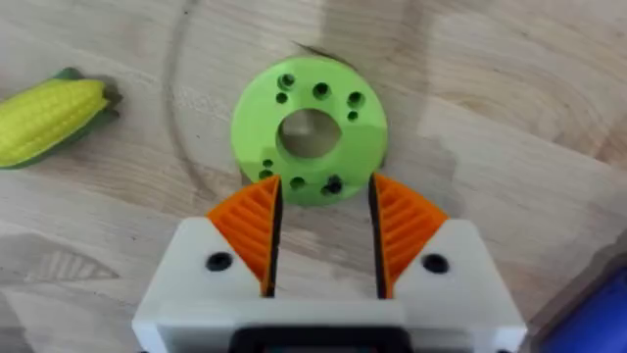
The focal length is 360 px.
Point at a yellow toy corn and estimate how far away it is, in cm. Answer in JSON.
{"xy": [51, 114], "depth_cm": 19.0}
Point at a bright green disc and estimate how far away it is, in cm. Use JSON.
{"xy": [310, 82], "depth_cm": 18.9}
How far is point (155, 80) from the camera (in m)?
0.209
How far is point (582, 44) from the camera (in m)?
0.200
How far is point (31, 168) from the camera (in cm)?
23.3
